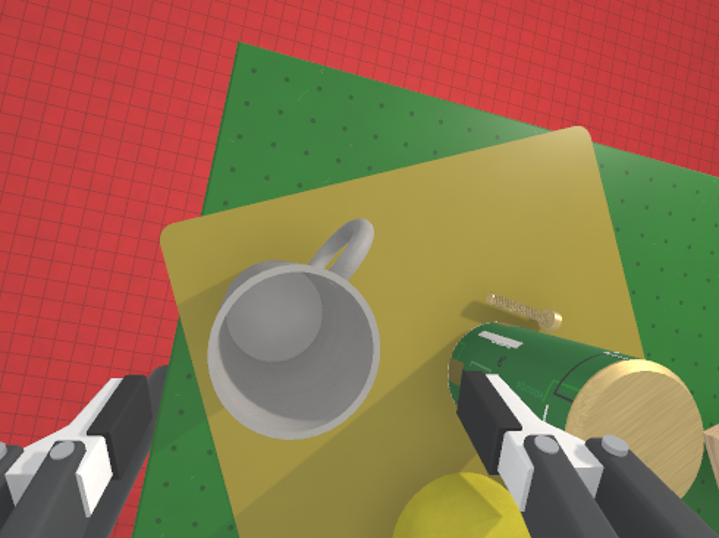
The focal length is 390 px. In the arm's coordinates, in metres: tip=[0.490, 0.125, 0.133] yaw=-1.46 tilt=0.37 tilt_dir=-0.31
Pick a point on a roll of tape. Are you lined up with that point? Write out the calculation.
Roll of tape: at (460, 531)
Where the gripper would land: (269, 317)
Gap right in the picture ≈ 0.108 m
Gap up in the picture ≈ -0.124 m
Picture right, in the arm's axes = (cos(yaw), sin(yaw)) = (cos(-1.46), sin(-1.46)) = (0.111, -0.994)
Picture up, in the arm's axes = (-sin(yaw), cos(yaw)) = (0.994, 0.111)
Move = gap right × picture right + gap up × picture up = 0.108 × (0.111, -0.994) + (-0.124) × (0.994, 0.111) = (-0.111, -0.121) m
Target = tip + move = (0.490, 0.125) + (-0.111, -0.121) = (0.379, 0.004) m
Length of the move = √((-0.111)² + (-0.121)²) = 0.164 m
Lined up (within 0.02 m)? 0.164 ≥ 0.02, so no
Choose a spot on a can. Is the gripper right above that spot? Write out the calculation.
Can: at (592, 395)
Where the gripper would land: (269, 317)
Gap right in the picture ≈ 0.136 m
Gap up in the picture ≈ -0.023 m
Picture right, in the arm's axes = (cos(yaw), sin(yaw)) = (cos(-1.46), sin(-1.46)) = (0.111, -0.994)
Picture up, in the arm's axes = (-sin(yaw), cos(yaw)) = (0.994, 0.111)
Move = gap right × picture right + gap up × picture up = 0.136 × (0.111, -0.994) + (-0.023) × (0.994, 0.111) = (-0.008, -0.138) m
Target = tip + move = (0.490, 0.125) + (-0.008, -0.138) = (0.482, -0.013) m
Length of the move = √((-0.008)² + (-0.138)²) = 0.138 m
Lined up (within 0.02 m)? 0.138 ≥ 0.02, so no
